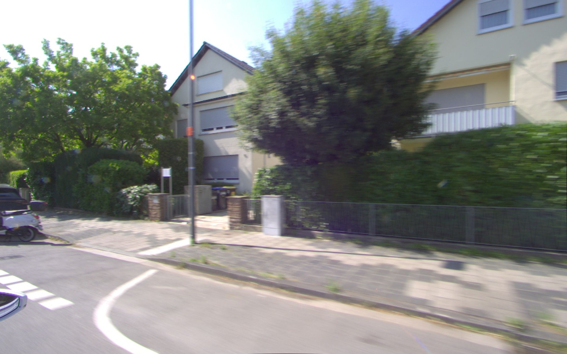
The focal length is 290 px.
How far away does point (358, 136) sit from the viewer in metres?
7.10

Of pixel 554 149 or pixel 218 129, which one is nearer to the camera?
pixel 554 149

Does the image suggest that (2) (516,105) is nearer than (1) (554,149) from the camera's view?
No

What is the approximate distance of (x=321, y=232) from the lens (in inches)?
290

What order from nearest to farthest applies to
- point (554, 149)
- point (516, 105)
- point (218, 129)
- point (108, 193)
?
point (554, 149) → point (516, 105) → point (108, 193) → point (218, 129)

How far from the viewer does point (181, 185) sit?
16.5 m

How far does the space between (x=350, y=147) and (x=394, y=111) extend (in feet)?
4.60

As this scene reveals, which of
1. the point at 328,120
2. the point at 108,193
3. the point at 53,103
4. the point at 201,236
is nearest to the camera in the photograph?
the point at 328,120

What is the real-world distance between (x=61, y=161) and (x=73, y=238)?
9.88 m

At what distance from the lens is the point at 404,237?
6.63m

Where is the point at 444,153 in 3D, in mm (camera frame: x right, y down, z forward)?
(3590, -615, 6506)

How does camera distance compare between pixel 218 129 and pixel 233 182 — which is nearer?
pixel 233 182

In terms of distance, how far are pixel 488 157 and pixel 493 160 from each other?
0.35ft

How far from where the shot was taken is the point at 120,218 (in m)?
11.8

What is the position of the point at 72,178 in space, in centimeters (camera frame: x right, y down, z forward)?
(-1074, -16, 1476)

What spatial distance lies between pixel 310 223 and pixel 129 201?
8.04 m

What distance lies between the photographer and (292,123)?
23.3 feet

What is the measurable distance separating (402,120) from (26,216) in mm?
10637

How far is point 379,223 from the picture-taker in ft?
22.7

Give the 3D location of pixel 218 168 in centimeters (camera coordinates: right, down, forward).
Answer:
(-401, -82, 1775)

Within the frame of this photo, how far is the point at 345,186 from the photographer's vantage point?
7.46 m

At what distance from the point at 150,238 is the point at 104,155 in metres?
8.18

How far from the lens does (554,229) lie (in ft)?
17.2
